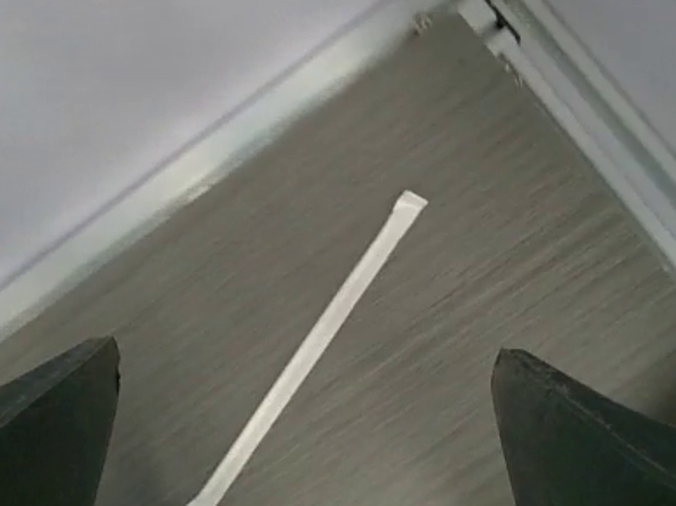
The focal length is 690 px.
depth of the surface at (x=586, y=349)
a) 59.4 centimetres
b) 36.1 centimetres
b
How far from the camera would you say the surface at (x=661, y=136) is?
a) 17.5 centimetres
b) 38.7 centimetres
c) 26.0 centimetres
b
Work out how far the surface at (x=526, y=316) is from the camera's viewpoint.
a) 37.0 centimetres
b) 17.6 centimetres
a
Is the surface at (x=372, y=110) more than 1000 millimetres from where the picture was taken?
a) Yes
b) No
b
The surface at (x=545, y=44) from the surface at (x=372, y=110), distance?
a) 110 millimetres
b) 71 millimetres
a
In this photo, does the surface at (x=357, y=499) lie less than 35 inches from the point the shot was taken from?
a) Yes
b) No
a
